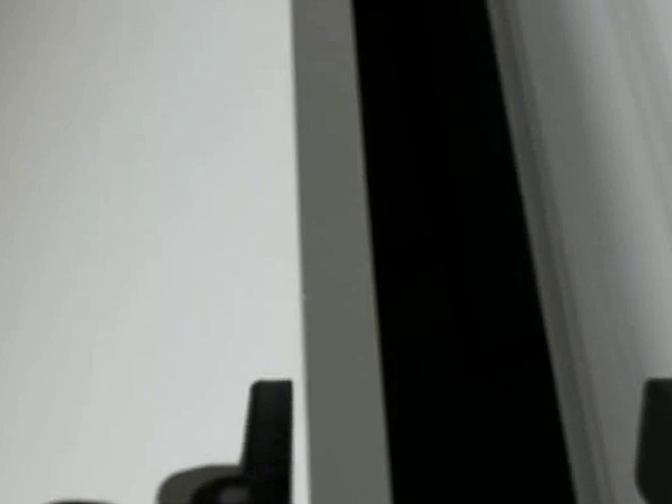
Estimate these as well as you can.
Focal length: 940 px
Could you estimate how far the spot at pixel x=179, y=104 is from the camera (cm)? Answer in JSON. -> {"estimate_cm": 62.5}
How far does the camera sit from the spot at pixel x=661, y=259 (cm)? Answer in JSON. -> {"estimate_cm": 36.5}
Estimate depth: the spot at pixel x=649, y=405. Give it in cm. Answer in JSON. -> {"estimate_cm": 16.0}
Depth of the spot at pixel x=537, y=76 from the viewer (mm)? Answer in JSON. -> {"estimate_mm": 449}
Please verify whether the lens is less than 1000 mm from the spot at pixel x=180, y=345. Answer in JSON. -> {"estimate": true}
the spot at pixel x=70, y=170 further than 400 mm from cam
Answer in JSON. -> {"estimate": true}
